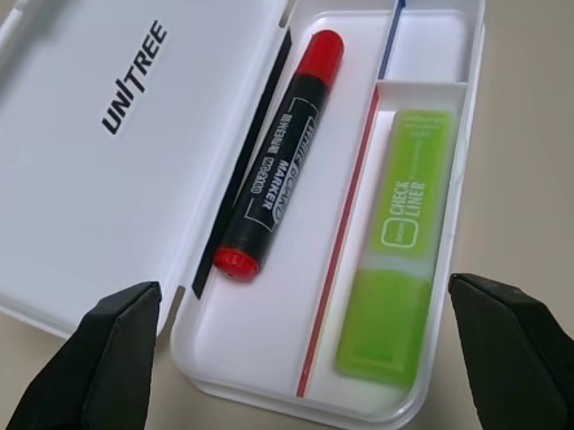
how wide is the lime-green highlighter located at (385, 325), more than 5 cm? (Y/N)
N.
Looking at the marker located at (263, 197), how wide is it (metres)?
0.018 m.
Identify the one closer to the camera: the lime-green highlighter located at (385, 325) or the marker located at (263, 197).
The lime-green highlighter.
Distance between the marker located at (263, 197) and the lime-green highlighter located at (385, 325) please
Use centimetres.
6.7 cm.
